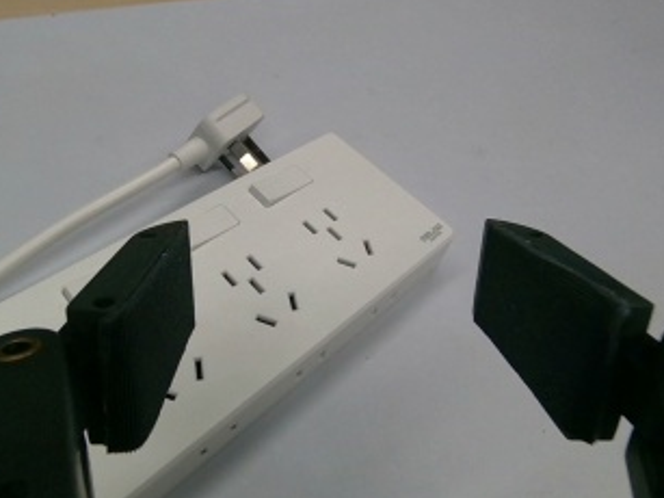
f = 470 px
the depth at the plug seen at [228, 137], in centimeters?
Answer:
I'd estimate 22.3 cm.
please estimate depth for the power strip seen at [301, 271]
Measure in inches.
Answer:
It's about 7.6 in away.
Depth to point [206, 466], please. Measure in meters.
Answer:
Roughly 0.165 m.
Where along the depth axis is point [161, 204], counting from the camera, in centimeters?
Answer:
I'd estimate 23.1 cm.
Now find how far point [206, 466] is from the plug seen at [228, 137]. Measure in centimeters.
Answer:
That's roughly 14.4 cm.
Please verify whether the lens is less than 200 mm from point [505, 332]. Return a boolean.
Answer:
True
